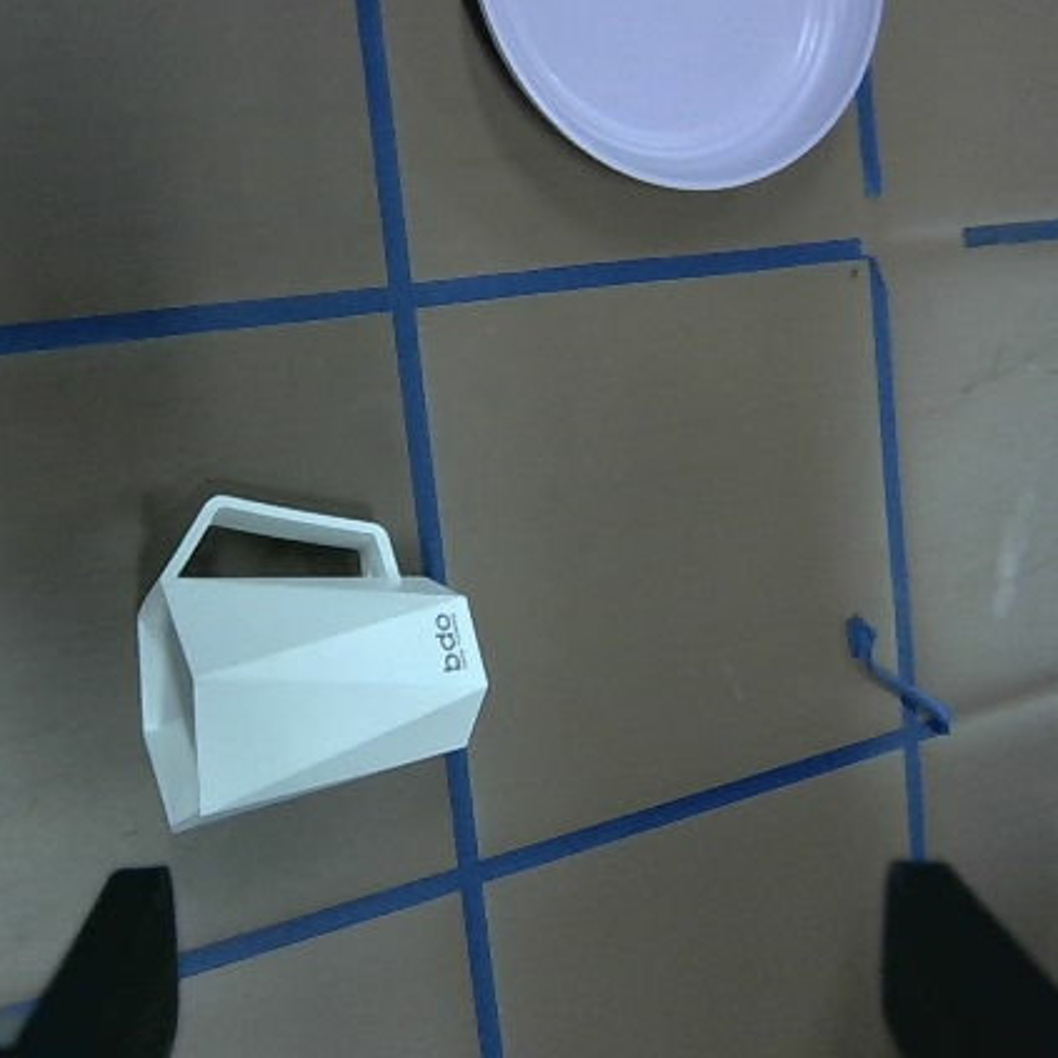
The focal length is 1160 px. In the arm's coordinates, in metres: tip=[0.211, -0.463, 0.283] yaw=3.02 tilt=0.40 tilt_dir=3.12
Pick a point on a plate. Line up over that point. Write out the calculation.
Plate: pixel (684, 6)
Where the gripper would land: (205, 597)
Error right in the picture ≈ 0.216 m
Error up in the picture ≈ 0.227 m
Picture right, in the arm's axes = (cos(yaw), sin(yaw)) = (cos(3.02), sin(3.02)) = (-0.993, 0.121)
Picture up, in the arm's axes = (-sin(yaw), cos(yaw)) = (-0.121, -0.993)
Move = error right × picture right + error up × picture up = 0.216 × (-0.993, 0.121) + 0.227 × (-0.121, -0.993) = (-0.242, -0.199) m
Goal = tip + move = (0.211, -0.463) + (-0.242, -0.199) = (-0.031, -0.662) m
Length of the move = √((-0.242)² + (-0.199)²) = 0.313 m
Lined up to begin with (within 0.02 m)? 0.313 ≥ 0.02, so no
